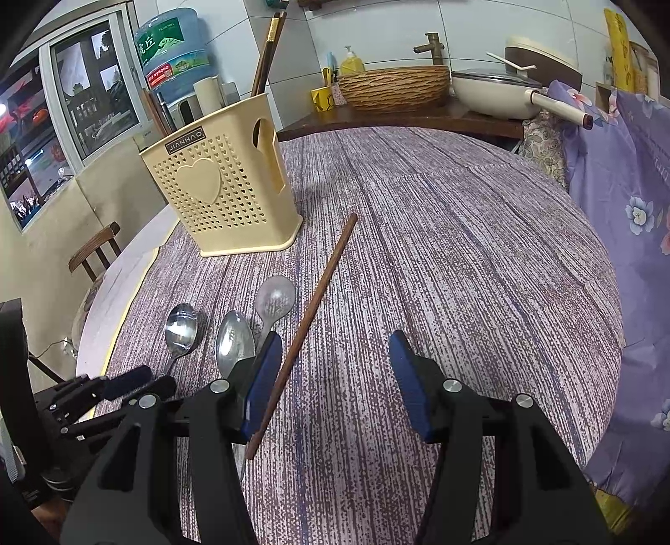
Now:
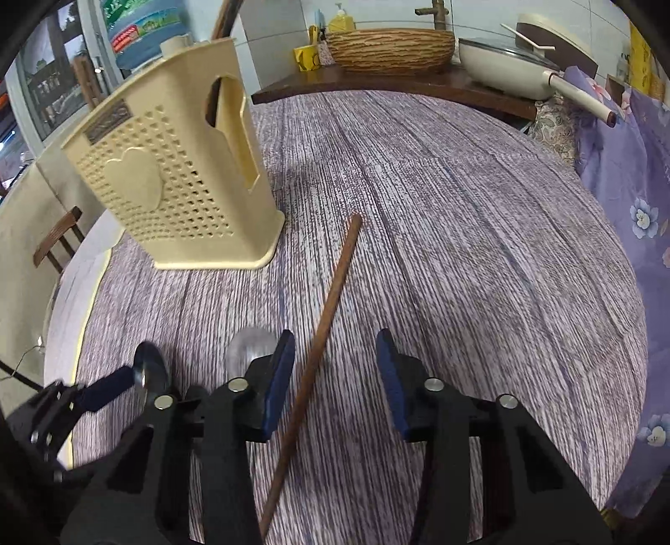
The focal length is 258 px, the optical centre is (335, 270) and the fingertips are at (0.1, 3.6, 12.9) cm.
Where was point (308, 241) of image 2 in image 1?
[318, 231]
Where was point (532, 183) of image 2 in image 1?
[499, 184]
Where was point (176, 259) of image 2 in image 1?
[220, 247]
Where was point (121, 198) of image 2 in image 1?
[185, 195]
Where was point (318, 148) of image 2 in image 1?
[329, 173]
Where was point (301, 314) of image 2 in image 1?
[311, 272]
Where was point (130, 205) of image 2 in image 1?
[191, 201]
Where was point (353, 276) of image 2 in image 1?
[348, 249]
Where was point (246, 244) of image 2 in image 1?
[275, 231]
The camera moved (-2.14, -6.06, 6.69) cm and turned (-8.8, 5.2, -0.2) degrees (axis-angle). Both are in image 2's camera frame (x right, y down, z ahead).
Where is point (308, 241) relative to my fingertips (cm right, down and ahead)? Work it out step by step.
In image 1: (318, 231)
Lens distortion: small
Without the rotation = (318, 231) rotated by (8.8, -5.2, 0.2) degrees = (293, 188)
Shift in y = 188 - 241 = -53 px
Pixels from centre = 188 - 270 = -82 px
Depth = (focal length * move down - pixels from centre * move ahead) / shift = (258 * (-6.06) - (-82) * 6.69) / (-53) = (-1563.48 - (-548.58)) / (-53) = -1014.9 / (-53) = 19.1 cm
Right of the camera = (x - centre x) * depth / focal length = (308 - 335) * 19.1 / 258 = -2.0 cm
Down from the camera = (y - centre y) * depth / focal length = (241 - 270) * 19.1 / 258 = -2.1 cm
From the fingertips = (right, down, depth) - fingertips = (-2.0, -2.1, 19.1) - (0.1, 3.6, 12.9) = (-2.1, -5.7, 6.2) cm
Would closing now pinch that exact spot? no
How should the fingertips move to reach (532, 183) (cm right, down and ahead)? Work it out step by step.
In image 1: (499, 184)
Lens distortion: too large to triangulate
Depth ~ 20.6 cm
Right of the camera ~ 21.2 cm
Down from the camera ~ -9.3 cm
From the fingertips = (right, down, depth) - fingertips = (21.2, -9.3, 20.6) - (0.1, 3.6, 12.9) = (21.1, -12.9, 7.7) cm
Would closing now pinch that exact spot? no
